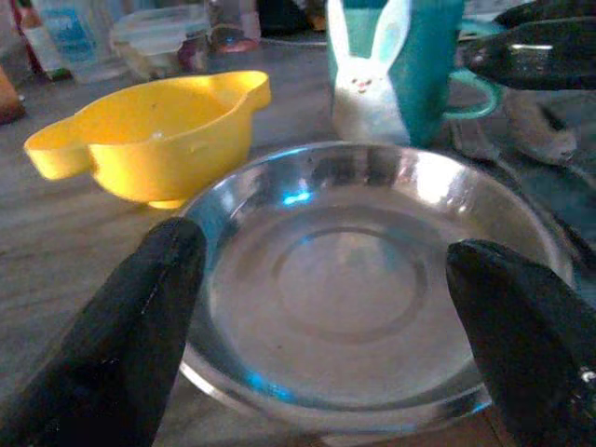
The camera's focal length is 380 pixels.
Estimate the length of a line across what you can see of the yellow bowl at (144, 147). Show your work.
Actual size ~ 11.3 cm
Edges: (34, 163), (250, 132)
Size in pixels = sqrt((250 - 34)**2 + (163 - 132)**2) = 218 px
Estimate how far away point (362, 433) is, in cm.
9.6
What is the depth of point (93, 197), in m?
0.253
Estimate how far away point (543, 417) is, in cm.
6.2
